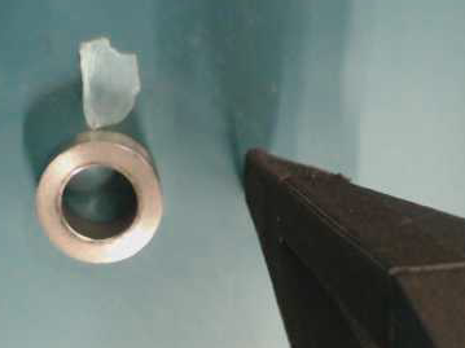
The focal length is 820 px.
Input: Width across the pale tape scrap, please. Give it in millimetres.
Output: around 11 mm
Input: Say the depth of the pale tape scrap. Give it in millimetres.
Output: around 157 mm
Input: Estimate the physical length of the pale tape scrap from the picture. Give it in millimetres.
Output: around 17 mm
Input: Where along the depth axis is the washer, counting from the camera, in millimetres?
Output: around 164 mm
